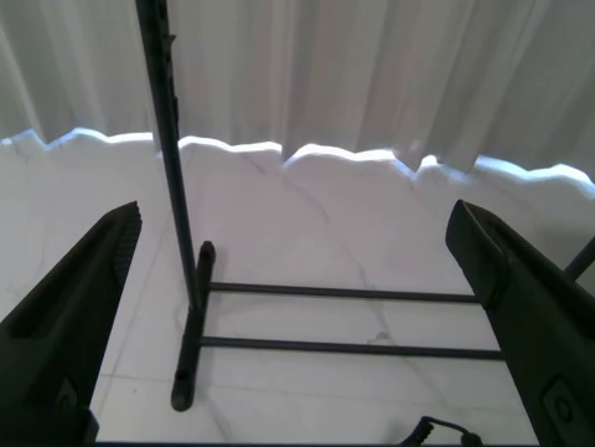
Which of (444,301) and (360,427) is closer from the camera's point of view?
(360,427)

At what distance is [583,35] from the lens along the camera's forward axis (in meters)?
1.109

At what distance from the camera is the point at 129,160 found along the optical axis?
1.264m

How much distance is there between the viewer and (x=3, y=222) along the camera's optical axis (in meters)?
1.015

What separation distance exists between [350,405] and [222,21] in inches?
39.61

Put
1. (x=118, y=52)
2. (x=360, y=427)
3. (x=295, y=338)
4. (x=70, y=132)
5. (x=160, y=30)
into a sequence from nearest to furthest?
(x=160, y=30)
(x=360, y=427)
(x=295, y=338)
(x=118, y=52)
(x=70, y=132)

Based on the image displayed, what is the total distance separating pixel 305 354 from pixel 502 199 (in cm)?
85.2

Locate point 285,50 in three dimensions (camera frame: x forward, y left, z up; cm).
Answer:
(110.4, 3.4, 47.7)

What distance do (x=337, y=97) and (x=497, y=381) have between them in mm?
861

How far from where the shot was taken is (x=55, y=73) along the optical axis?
1.184 m

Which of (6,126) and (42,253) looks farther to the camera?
(6,126)

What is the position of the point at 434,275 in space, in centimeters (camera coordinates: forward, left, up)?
(104.1, -34.2, -13.0)

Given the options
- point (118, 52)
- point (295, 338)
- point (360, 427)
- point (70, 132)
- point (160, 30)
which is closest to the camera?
point (160, 30)

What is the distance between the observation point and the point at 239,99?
1.245m

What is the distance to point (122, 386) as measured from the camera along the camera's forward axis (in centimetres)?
74.5

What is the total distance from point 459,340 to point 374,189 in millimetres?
532

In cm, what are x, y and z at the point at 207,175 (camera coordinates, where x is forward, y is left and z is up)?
(124.5, 28.4, 15.0)

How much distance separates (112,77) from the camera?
3.882 ft

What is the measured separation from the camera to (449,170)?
1.370 meters

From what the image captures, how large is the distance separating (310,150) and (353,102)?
215mm

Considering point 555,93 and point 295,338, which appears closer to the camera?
point 295,338

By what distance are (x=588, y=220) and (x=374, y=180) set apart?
634 millimetres

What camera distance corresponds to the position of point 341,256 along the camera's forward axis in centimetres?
105.7
